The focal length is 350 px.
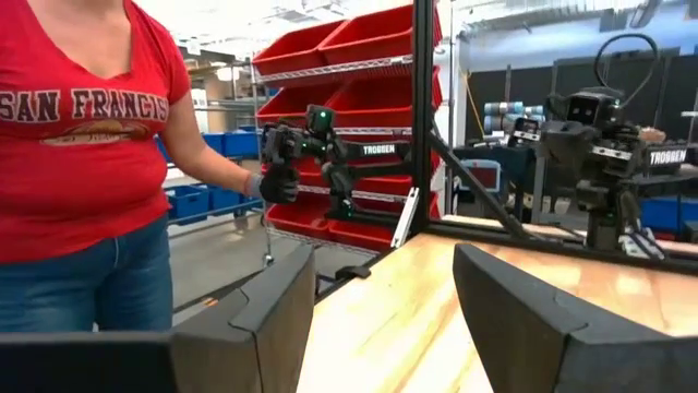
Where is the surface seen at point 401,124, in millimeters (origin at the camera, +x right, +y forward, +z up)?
(254, 1741, 367)

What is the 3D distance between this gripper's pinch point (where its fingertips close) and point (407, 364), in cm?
33.3

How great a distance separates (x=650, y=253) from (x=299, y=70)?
186.9 cm

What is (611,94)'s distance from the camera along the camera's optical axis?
22.05 inches

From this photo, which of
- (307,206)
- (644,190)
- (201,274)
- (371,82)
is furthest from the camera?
(201,274)

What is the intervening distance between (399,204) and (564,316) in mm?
1788

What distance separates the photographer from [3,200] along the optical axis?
543 mm

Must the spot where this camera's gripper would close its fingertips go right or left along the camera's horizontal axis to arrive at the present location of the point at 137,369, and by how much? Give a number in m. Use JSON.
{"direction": "left", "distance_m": 0.031}

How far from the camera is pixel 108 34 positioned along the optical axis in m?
0.613

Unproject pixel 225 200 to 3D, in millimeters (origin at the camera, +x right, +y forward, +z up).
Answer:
(-1152, 3248, -8)

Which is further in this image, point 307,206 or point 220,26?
point 220,26

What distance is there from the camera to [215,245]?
3.276 meters

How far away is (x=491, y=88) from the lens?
454.5 cm

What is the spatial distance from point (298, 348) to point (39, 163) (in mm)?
684

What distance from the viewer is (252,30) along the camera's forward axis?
4.283 m

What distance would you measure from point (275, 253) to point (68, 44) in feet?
8.258

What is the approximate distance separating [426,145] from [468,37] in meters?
4.749

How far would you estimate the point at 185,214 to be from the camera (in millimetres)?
2977

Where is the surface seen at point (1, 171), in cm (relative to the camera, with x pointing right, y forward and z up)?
(-53.7, 53.9, 4.2)

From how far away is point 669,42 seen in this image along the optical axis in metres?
3.502

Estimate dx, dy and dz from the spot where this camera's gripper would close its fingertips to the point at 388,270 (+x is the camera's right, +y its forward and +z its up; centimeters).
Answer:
(6.0, 53.5, -11.0)

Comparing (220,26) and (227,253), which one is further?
(220,26)

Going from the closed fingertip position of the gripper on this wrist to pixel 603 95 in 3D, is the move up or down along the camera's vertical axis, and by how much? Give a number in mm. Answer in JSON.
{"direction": "up", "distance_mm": 180}

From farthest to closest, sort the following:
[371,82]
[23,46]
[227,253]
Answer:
[227,253]
[371,82]
[23,46]

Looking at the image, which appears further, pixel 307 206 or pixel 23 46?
pixel 307 206

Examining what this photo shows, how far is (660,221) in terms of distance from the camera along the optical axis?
2.416 metres

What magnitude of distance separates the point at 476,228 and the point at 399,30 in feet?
4.877
